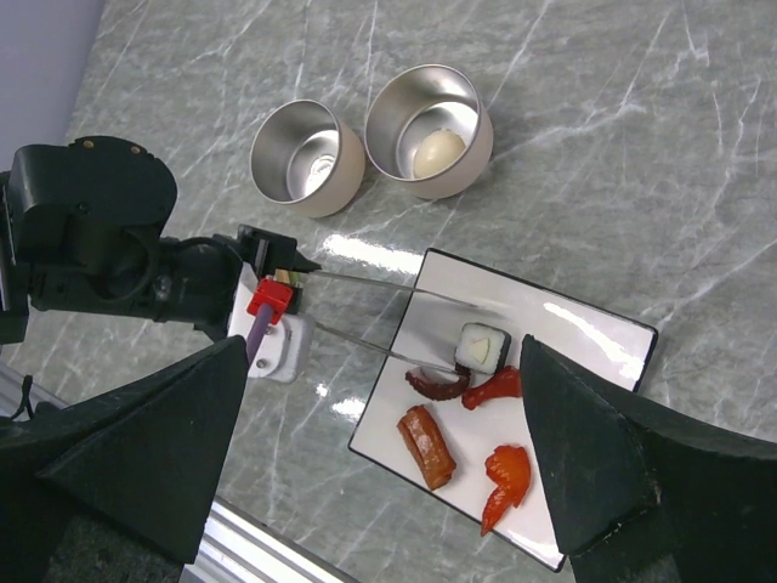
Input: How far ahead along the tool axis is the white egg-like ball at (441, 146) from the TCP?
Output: 0.315 m or so.
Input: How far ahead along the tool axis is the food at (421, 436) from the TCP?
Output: 0.096 m or so.
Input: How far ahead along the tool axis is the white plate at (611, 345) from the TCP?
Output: 0.136 m or so.
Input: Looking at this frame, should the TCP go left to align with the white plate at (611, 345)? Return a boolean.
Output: false
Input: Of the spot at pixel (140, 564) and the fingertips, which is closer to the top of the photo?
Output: The fingertips are closer to the top edge than the spot at pixel (140, 564).
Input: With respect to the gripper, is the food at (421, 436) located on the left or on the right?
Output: I'd say right.
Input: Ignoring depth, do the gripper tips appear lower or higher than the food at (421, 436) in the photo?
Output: In the photo, the gripper tips appear higher than the food at (421, 436).
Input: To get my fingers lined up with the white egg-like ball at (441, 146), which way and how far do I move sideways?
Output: 0.045 m to the right, approximately.
